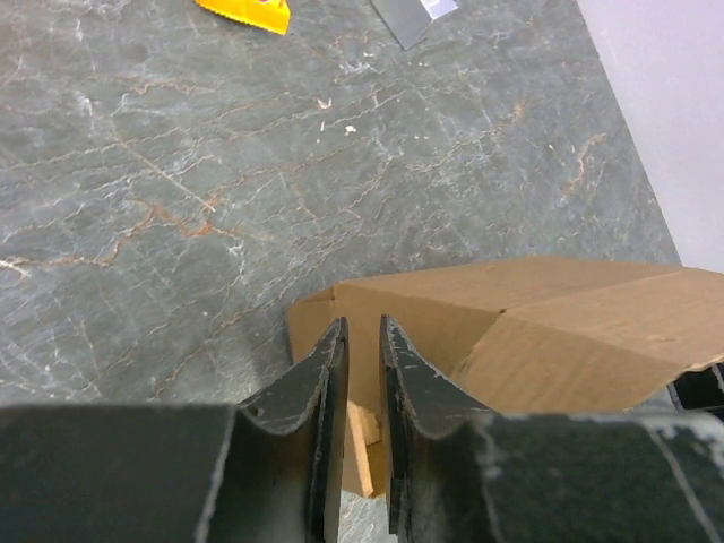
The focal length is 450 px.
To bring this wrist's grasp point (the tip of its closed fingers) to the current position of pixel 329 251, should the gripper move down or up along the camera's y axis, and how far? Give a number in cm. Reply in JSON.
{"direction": "up", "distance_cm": 3.3}

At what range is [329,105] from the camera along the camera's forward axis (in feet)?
1.017

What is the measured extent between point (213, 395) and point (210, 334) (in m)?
0.030

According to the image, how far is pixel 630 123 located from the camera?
62.9 centimetres

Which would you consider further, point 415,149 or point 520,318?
point 415,149

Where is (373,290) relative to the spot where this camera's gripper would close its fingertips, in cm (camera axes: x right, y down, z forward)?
(0.4, -1.2, 4.7)

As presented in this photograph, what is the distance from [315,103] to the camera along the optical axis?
303mm

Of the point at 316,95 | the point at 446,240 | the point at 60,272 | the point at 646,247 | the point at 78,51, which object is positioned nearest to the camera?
the point at 60,272

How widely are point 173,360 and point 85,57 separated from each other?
0.161m

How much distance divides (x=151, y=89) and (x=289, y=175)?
3.44 inches

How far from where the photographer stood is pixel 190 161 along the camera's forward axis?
242mm

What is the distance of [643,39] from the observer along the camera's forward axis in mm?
608

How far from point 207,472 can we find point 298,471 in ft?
0.101

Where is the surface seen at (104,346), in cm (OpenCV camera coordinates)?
(-11.8, 3.3, 19.7)

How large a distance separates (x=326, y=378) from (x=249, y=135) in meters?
0.208

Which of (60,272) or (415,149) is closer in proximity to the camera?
(60,272)

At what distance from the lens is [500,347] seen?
0.469ft

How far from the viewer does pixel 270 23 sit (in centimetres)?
27.9

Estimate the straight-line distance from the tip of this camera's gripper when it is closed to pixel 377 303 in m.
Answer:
0.042

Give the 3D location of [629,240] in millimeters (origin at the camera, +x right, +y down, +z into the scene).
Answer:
(314, -39, 531)

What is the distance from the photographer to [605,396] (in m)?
0.119

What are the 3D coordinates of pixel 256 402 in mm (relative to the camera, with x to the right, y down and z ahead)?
(-21, 24, 81)

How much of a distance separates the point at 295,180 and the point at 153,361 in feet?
0.440

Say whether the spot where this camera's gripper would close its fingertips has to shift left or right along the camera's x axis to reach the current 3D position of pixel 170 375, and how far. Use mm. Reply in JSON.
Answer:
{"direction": "left", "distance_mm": 92}

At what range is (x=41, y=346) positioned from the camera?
18.4cm

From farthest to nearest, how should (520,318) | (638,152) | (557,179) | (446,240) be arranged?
(638,152) > (557,179) > (446,240) > (520,318)
